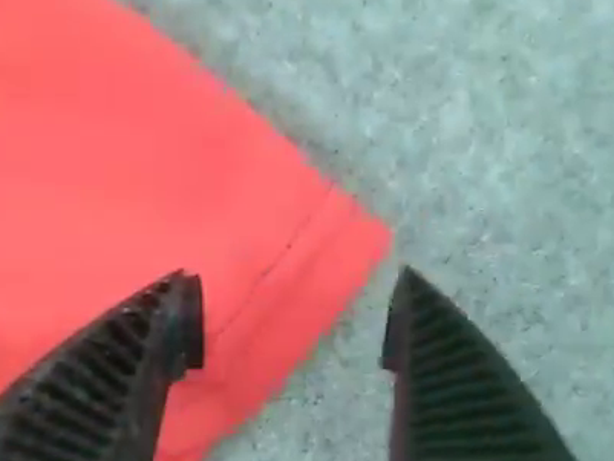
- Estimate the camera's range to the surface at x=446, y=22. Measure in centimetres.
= 17.2
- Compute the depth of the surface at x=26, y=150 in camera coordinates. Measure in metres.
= 0.150
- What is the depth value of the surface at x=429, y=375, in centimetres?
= 10.5
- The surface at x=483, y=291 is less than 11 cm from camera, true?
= no
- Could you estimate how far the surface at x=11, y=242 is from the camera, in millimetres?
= 152
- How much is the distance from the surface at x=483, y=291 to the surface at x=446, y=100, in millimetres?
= 52
